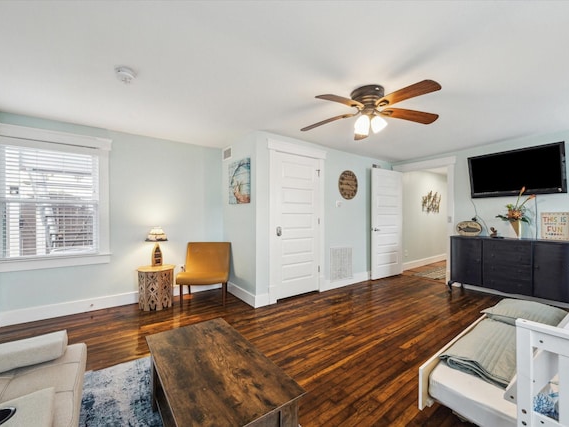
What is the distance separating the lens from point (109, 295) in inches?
131

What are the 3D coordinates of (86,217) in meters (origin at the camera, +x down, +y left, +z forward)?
(0.05, 2.53, 3.22)

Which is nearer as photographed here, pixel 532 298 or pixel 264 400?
pixel 264 400

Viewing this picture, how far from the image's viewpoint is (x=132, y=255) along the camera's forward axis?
3510 mm

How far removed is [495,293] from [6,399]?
537 cm

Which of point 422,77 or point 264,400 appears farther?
point 422,77

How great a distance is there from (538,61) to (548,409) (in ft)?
7.18

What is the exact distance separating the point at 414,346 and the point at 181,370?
2094 mm

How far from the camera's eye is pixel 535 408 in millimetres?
1052

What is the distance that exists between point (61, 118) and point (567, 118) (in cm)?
587

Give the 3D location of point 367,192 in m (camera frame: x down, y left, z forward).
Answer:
(-0.40, -1.58, 4.87)

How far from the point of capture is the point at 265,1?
134 centimetres

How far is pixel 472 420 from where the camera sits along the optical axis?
131cm

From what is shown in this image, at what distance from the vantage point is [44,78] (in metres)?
2.07

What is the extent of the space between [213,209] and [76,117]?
2047mm

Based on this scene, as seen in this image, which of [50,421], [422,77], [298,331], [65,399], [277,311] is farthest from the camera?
[277,311]

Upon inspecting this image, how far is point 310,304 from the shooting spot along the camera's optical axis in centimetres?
349

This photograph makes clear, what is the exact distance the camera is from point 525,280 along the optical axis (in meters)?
3.43

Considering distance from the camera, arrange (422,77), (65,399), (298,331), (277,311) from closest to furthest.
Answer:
(65,399) < (422,77) < (298,331) < (277,311)

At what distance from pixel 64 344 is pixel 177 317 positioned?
5.10 feet

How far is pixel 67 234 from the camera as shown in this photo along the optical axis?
3.12 m

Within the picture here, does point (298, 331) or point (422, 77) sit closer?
point (422, 77)

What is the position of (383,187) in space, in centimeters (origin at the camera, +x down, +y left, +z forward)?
(-49, -188, 486)
